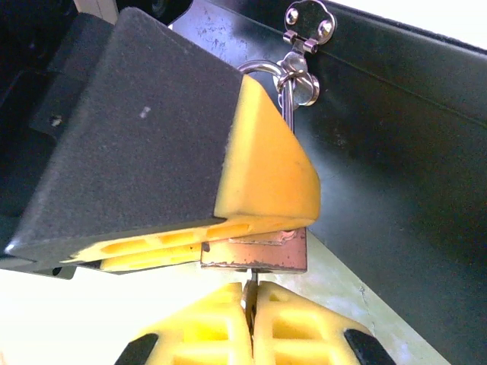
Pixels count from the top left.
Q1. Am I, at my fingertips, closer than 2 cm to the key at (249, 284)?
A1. Yes

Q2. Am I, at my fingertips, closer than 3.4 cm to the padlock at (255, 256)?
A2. Yes

